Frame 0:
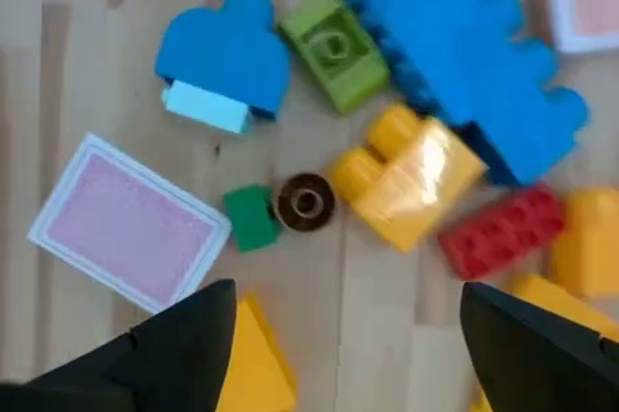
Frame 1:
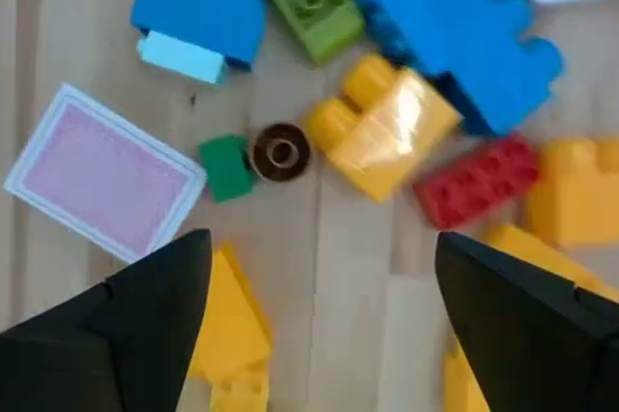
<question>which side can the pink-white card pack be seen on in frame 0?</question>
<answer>left</answer>
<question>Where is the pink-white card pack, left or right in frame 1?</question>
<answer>left</answer>
